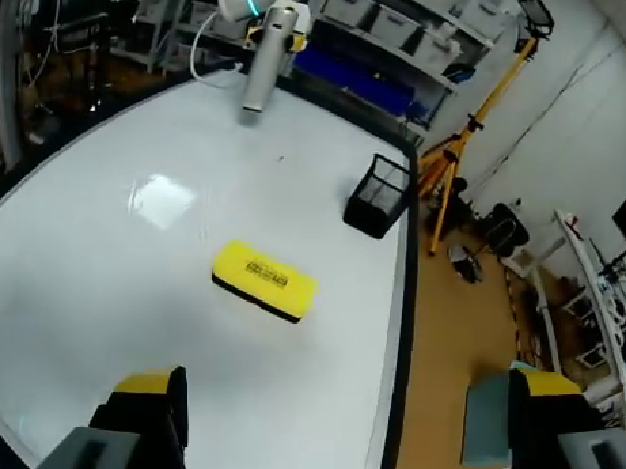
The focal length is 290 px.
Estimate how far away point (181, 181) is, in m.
0.344
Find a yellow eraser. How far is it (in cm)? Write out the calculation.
Position in the image: (251, 275)
Opposite edges: (252, 303), (274, 260)
Size in the image = √((274 - 252)² + (303 - 260)²) = 48 px
Actual size ≈ 5.2 cm
Distance from the camera = focal length × actual size / size in the image = 290 × 5.2 / 48 = 31.4 cm
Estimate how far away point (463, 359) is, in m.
1.458
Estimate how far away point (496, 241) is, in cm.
168.4
